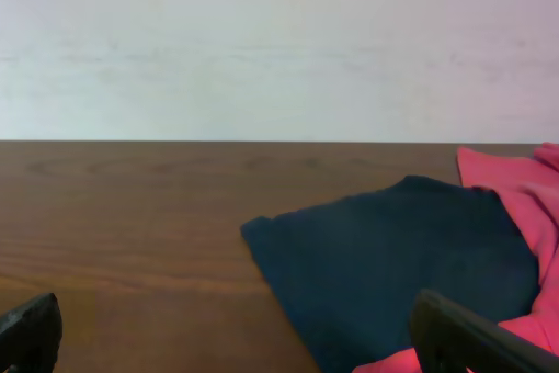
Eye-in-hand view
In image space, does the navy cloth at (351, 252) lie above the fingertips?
Yes
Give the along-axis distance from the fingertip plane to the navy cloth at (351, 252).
22.3 cm
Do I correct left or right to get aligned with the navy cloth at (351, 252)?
Right
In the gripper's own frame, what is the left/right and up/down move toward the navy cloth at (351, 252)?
11.6 cm to the right, 13.1 cm down
